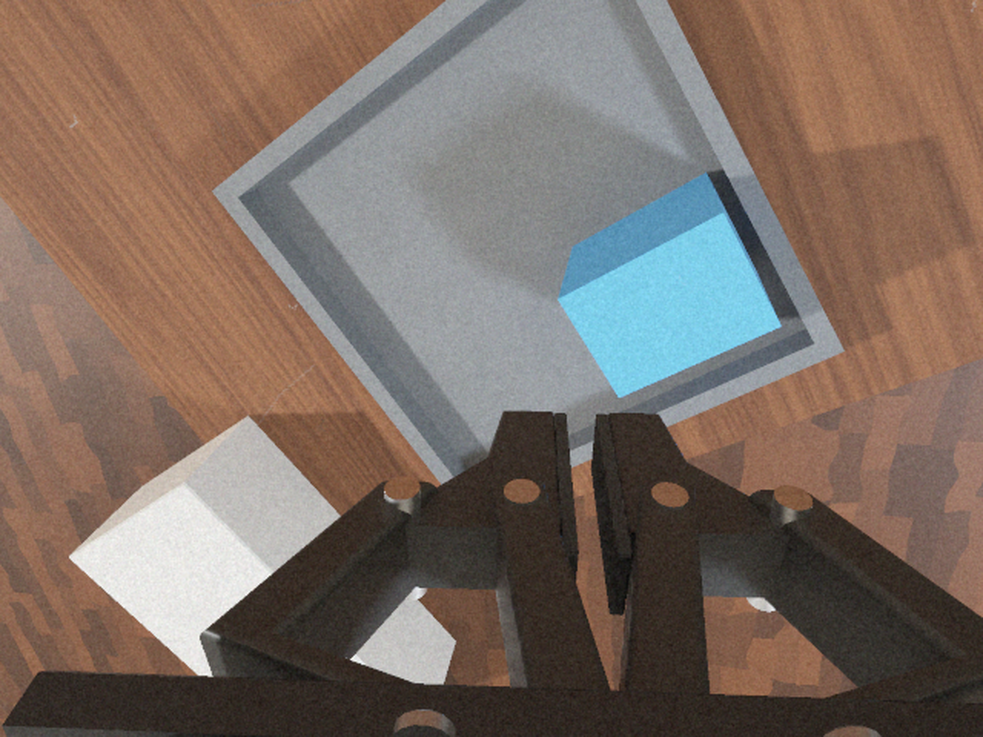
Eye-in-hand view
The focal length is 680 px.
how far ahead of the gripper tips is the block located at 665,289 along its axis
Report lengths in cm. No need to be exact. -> I'd say 8 centimeters.
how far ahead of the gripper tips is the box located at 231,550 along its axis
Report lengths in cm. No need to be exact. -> I'd say 10 centimeters.
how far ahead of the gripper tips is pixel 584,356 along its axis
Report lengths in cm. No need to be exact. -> I'd say 13 centimeters.
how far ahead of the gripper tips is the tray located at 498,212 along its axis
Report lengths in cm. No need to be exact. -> I'd say 14 centimeters.
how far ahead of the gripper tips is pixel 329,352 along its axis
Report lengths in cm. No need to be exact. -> I'd say 15 centimeters.
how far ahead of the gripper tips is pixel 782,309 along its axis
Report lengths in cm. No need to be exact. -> I'd say 12 centimeters.
